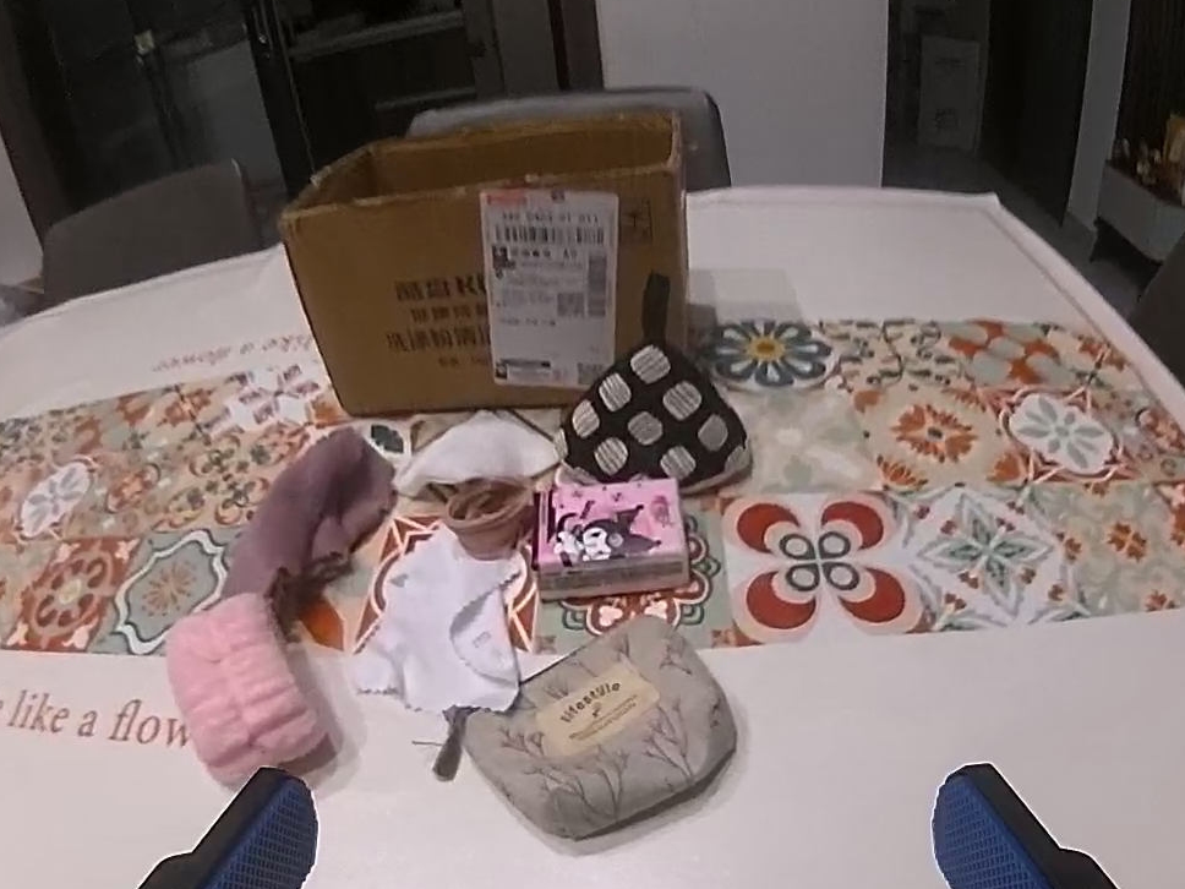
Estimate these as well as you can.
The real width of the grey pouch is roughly 0.091 meters.
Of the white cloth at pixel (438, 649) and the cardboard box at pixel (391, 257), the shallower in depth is the white cloth.
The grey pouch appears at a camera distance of 0.295 meters.
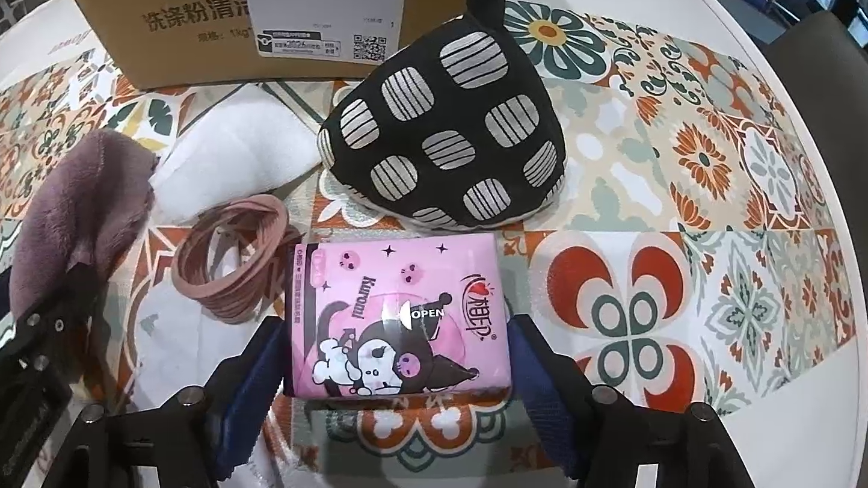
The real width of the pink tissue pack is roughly 0.069 meters.
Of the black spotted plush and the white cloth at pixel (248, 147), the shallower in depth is the black spotted plush.
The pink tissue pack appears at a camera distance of 0.112 meters.
